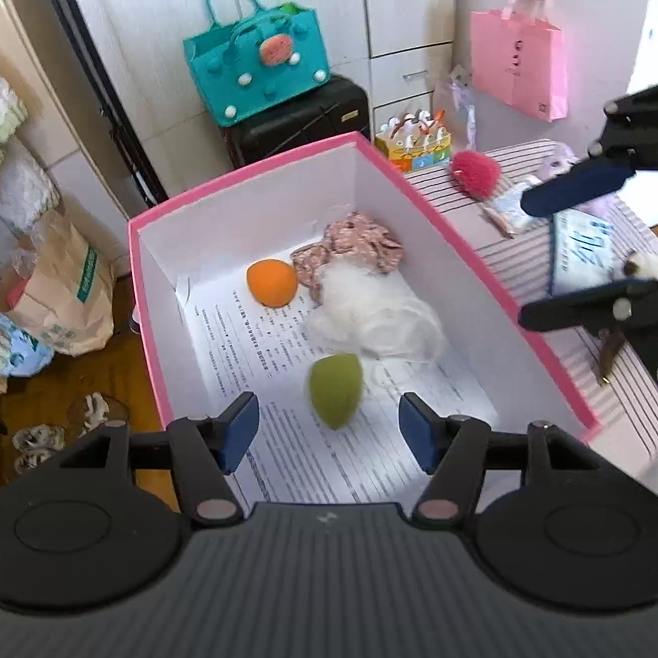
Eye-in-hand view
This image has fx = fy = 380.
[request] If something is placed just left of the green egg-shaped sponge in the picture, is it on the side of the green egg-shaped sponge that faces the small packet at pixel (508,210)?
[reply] no
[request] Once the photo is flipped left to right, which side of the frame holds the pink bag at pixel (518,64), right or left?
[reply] left
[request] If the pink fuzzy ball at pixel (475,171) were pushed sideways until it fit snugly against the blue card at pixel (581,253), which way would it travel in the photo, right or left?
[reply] right
